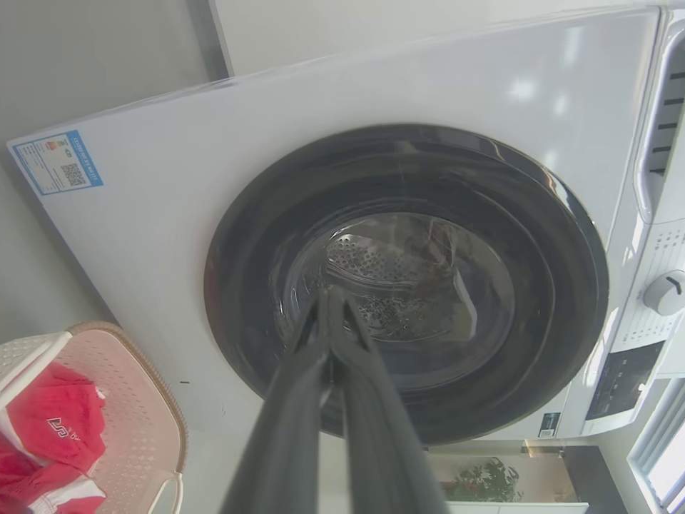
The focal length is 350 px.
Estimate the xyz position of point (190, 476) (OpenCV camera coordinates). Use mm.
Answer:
(-346, 499, 752)

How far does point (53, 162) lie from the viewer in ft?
1.416

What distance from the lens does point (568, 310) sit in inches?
15.88

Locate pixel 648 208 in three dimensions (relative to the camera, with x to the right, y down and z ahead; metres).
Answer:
(0.342, -0.055, 0.388)

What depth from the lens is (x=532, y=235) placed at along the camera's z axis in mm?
383

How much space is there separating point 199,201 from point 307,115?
17.2 centimetres

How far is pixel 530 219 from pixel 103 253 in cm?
56.3

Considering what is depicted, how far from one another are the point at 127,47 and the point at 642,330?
3.419 feet

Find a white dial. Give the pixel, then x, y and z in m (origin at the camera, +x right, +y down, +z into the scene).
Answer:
(669,292), at (0.404, 0.043, 0.423)

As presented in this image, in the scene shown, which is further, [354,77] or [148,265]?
[148,265]

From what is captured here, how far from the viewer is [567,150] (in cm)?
34.7

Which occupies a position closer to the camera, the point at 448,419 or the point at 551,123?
the point at 551,123

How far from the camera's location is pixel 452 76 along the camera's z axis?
12.92 inches

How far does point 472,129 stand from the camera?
34.8 cm

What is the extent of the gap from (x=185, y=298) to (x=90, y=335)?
5.17 inches

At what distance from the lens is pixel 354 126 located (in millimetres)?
360

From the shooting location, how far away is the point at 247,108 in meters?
0.367
